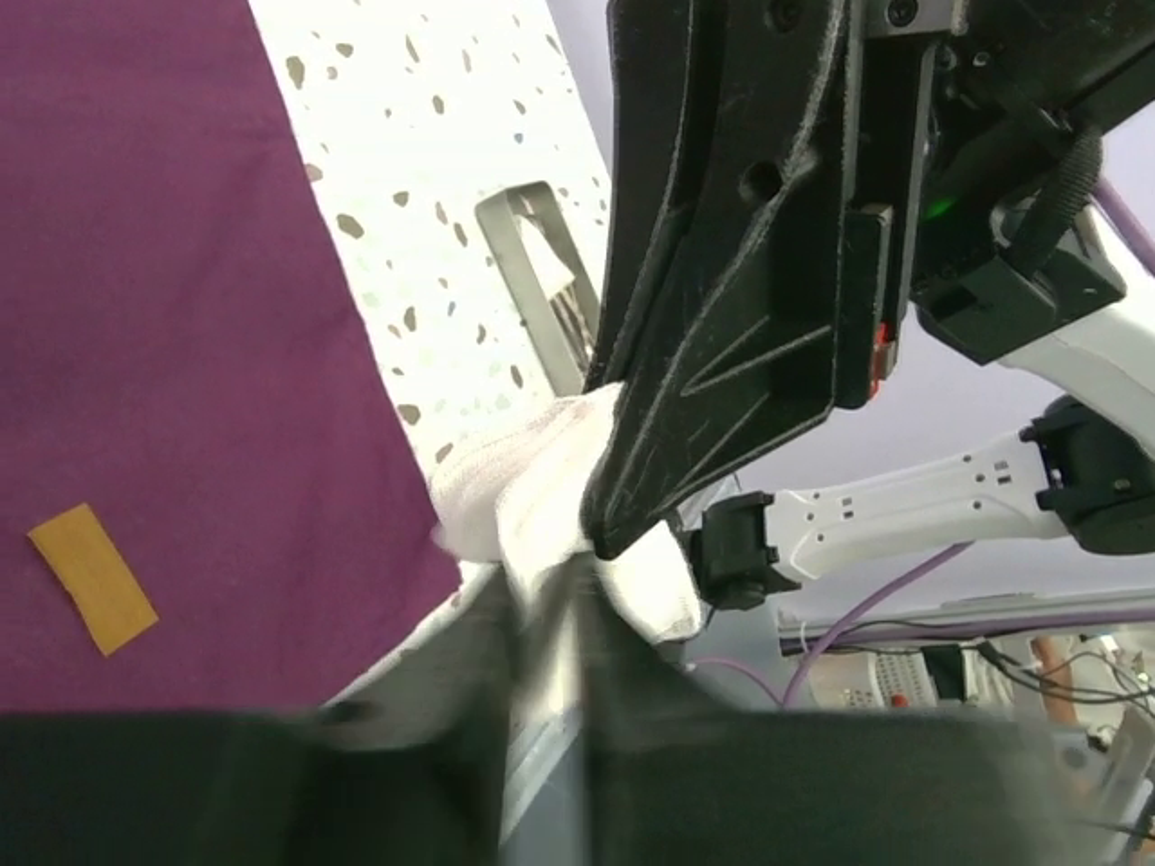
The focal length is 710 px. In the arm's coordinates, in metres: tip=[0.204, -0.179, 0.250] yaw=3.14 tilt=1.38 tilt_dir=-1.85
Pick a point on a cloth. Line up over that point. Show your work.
Cloth: pixel (190, 383)
Going straight down, the gripper lands at: (550, 554)
Error right in the picture ≈ 0.024 m (as if seen from straight overhead; perspective puts the point's pixel left of the landing spot)
Error up in the picture ≈ 0.120 m
Picture right, in the arm's axes = (cos(yaw), sin(yaw)) = (cos(3.14), sin(3.14)) = (-1.000, 0.002)
Picture up, in the arm's axes = (-sin(yaw), cos(yaw)) = (-0.002, -1.000)
Move = error right · picture right + error up · picture up = 0.024 · (-1.000, 0.002) + 0.120 · (-0.002, -1.000) = (-0.024, -0.120) m
Goal = tip + move = (0.204, -0.179) + (-0.024, -0.120) = (0.180, -0.299) m
Length of the move = √((-0.024)² + (-0.120)²) = 0.122 m
Already lined up (within 0.02 m)? 0.122 ≥ 0.02, so no
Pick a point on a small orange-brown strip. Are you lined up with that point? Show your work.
Small orange-brown strip: pixel (74, 542)
Going straight down, the gripper lands at: (550, 554)
Error right in the picture ≈ -0.006 m
Error up in the picture ≈ 0.035 m
Picture right, in the arm's axes = (cos(yaw), sin(yaw)) = (cos(3.14), sin(3.14)) = (-1.000, 0.002)
Picture up, in the arm's axes = (-sin(yaw), cos(yaw)) = (-0.002, -1.000)
Move = error right · picture right + error up · picture up = -0.006 · (-1.000, 0.002) + 0.035 · (-0.002, -1.000) = (0.006, -0.035) m
Goal = tip + move = (0.204, -0.179) + (0.006, -0.035) = (0.210, -0.214) m
Length of the move = √(0.006² + (-0.035)²) = 0.036 m
Lined up (within 0.02 m)? 0.036 ≥ 0.02, so no
